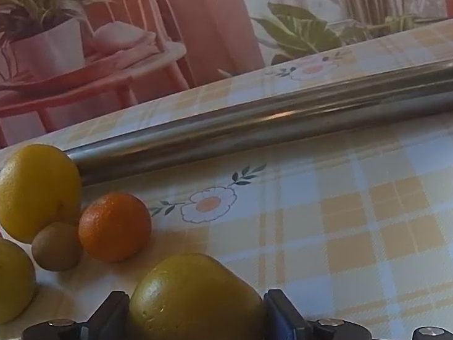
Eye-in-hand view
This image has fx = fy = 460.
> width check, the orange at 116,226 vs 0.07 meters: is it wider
no
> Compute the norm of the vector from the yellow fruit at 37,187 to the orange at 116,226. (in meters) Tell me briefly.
Around 0.061 meters.
